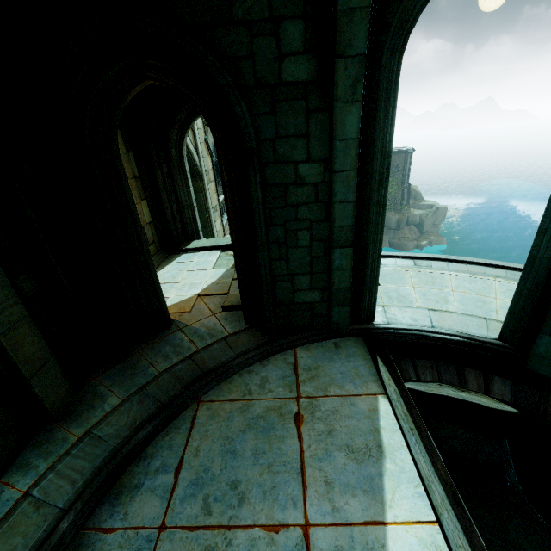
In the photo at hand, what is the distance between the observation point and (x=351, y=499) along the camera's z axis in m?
3.16

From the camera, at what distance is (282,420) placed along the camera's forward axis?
409cm

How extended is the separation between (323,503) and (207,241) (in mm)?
9209

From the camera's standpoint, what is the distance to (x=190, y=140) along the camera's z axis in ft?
40.7

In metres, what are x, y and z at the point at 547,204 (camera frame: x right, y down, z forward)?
(3.87, -1.01, 3.91)

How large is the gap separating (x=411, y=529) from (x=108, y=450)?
3.87m

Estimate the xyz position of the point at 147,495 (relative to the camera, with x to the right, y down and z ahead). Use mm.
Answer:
(-1561, 2685, 3363)

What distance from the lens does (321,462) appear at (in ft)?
11.6

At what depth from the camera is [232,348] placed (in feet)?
18.0

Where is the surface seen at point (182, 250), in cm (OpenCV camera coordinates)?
(-351, -95, 1034)

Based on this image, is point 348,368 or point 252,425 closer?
point 252,425

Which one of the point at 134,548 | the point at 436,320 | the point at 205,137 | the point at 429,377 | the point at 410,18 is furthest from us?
the point at 205,137

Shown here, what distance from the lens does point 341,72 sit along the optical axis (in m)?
3.53

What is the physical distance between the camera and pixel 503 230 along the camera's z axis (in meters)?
67.2

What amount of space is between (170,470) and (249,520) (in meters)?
1.21

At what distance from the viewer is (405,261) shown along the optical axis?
327 inches

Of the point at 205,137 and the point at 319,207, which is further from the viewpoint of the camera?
the point at 205,137

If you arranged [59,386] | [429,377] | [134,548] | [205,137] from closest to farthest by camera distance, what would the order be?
1. [134,548]
2. [59,386]
3. [429,377]
4. [205,137]

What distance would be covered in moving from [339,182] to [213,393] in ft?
13.1

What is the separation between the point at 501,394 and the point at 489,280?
3353mm

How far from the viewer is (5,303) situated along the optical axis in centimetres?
365

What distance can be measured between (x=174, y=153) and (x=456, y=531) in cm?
1124

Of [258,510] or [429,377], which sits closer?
[258,510]
